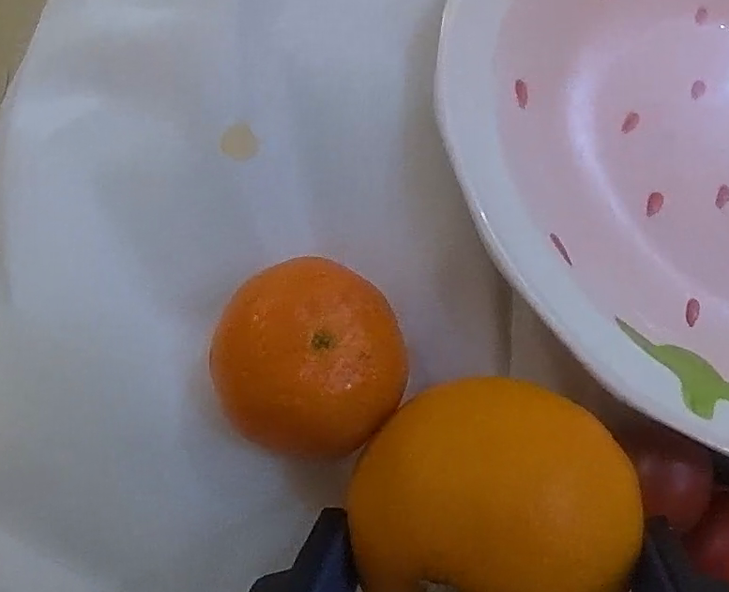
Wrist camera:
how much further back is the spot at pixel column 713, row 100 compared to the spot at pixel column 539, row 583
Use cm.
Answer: 7.2 cm
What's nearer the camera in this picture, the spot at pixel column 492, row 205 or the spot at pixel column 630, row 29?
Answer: the spot at pixel column 492, row 205
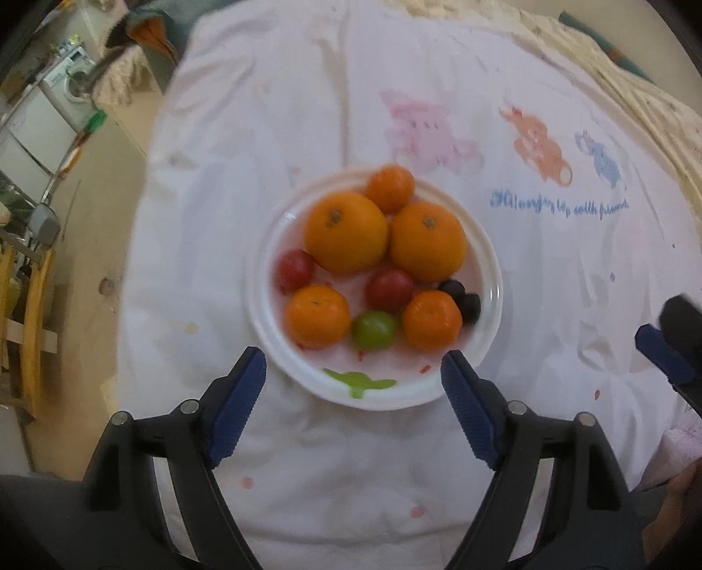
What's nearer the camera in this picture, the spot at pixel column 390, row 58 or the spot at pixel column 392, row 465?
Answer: the spot at pixel column 392, row 465
